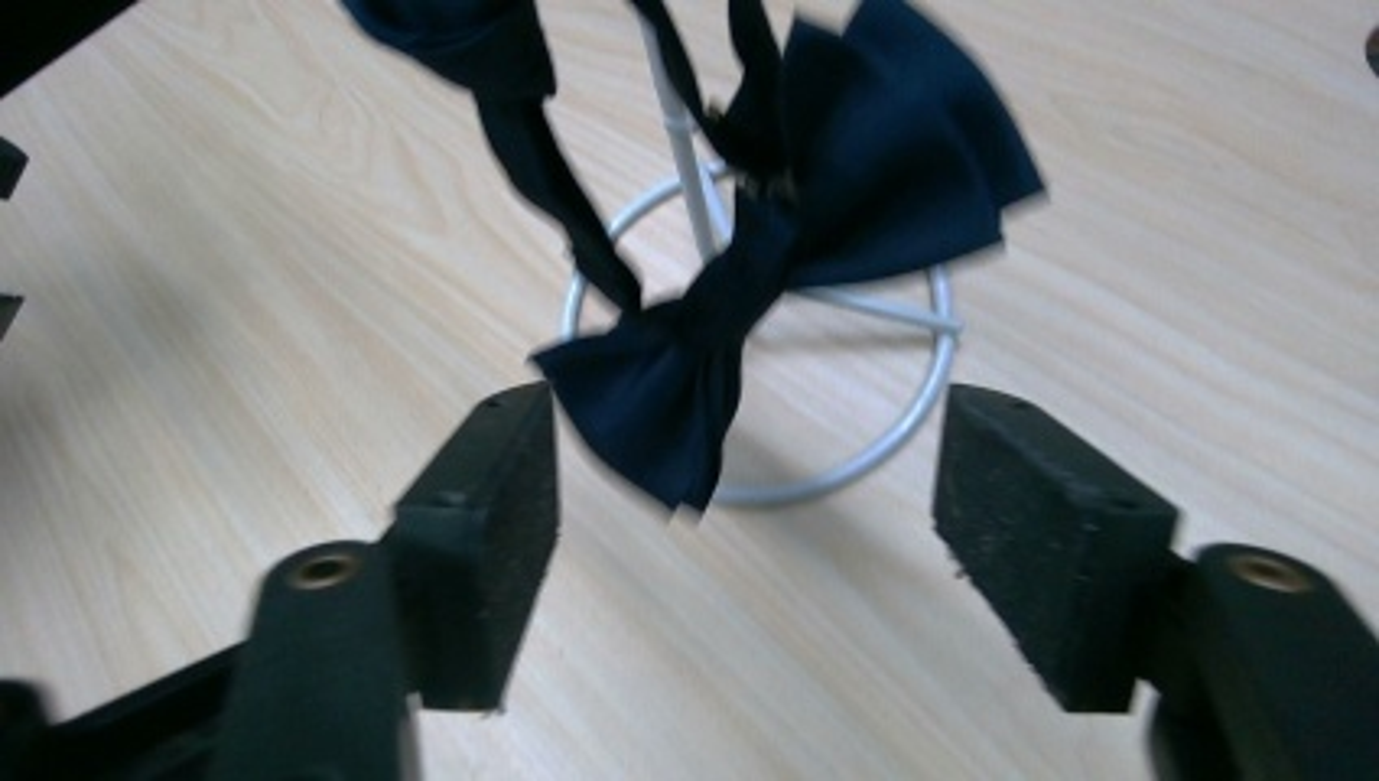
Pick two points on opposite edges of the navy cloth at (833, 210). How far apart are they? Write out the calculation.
Actual size ≈ 10.8 cm
Edges: (624, 473), (961, 51)
Size in pixels = √((961 - 624)² + (473 - 51)²) = 540 px
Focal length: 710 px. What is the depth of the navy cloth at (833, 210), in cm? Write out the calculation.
Depth = focal length · actual size / size in pixels = 710 · 10.8 / 540 = 14.2 cm
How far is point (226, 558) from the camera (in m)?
0.25
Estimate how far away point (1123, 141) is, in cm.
25.3
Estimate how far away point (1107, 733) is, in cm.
18.1
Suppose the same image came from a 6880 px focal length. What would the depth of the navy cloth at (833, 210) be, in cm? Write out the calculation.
Depth = focal length · actual size / size in pixels = 6880 · 10.8 / 540 = 137.6 cm
